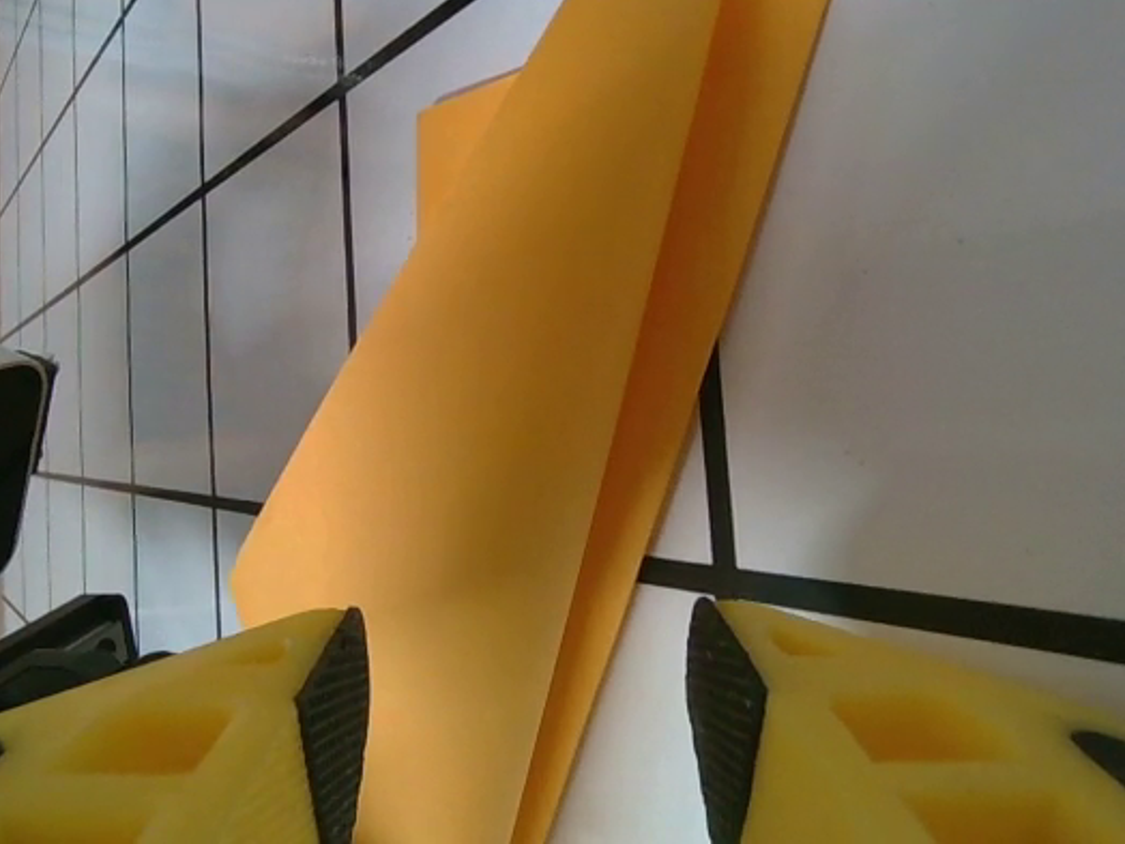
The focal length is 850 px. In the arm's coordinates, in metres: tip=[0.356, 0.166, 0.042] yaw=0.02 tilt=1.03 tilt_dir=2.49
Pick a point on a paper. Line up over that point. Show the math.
Paper: at (503, 415)
Going straight down, the gripper lands at: (711, 609)
Gap right in the image ≈ -0.018 m
Gap up in the image ≈ 0.025 m
Image right, in the arm's axes = (cos(yaw), sin(yaw)) = (cos(0.02), sin(0.02)) = (1.000, 0.020)
Image up, in the arm's axes = (-sin(yaw), cos(yaw)) = (-0.020, 1.000)
Move = gap right · image right + gap up · image up = -0.018 · (1.000, 0.020) + 0.025 · (-0.020, 1.000) = (-0.018, 0.025) m
New position = tip + move = (0.356, 0.166) + (-0.018, 0.025) = (0.338, 0.191) m
Distance to move = √((-0.018)² + 0.025²) = 0.031 m
Lined up before moving (within 0.02 m)? 0.031 ≥ 0.02, so no
